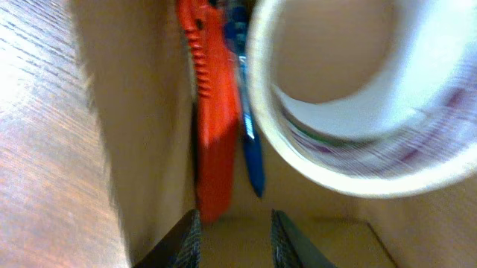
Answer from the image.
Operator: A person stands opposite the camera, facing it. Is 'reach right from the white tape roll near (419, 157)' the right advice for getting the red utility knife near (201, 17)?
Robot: yes
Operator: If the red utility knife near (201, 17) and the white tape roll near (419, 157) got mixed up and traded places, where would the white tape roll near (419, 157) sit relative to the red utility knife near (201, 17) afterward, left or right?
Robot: left
